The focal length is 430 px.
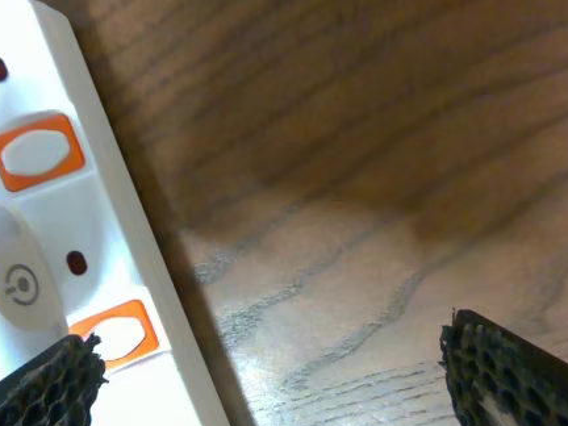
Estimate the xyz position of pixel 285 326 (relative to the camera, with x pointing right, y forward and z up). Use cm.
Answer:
(0.0, 13.3, -3.5)

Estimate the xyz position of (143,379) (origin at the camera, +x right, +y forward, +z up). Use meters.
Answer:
(-0.040, 0.119, -0.047)

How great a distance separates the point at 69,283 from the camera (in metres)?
0.112

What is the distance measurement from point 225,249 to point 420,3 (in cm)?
8.9

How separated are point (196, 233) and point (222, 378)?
0.048 metres

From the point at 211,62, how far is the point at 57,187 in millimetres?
56

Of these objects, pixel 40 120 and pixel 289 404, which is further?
pixel 289 404

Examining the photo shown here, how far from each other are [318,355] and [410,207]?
0.053m

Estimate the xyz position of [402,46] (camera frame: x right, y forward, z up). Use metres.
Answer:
(0.032, 0.118, 0.046)

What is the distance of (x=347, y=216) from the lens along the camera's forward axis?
0.126m

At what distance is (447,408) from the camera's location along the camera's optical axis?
85mm

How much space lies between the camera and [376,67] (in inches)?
4.70

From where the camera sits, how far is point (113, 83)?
0.127m

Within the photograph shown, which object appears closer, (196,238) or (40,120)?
(40,120)

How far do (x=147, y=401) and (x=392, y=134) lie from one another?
0.102 metres

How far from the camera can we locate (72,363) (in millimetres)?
86

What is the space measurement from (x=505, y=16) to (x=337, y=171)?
0.059 metres

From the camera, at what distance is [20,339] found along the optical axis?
0.087 metres

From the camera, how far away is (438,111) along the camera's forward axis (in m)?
0.119

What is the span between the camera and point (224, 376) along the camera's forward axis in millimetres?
138
